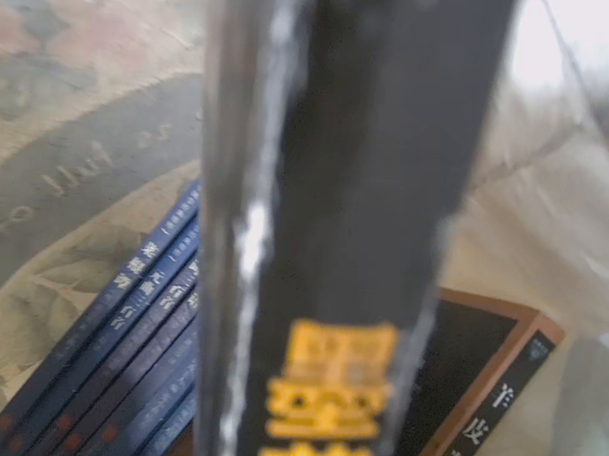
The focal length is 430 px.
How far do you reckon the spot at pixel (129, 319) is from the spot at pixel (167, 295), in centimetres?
I'd say 2.1cm.
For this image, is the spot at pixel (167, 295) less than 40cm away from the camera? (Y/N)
Y.
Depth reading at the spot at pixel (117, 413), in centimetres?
That's 18.1cm.
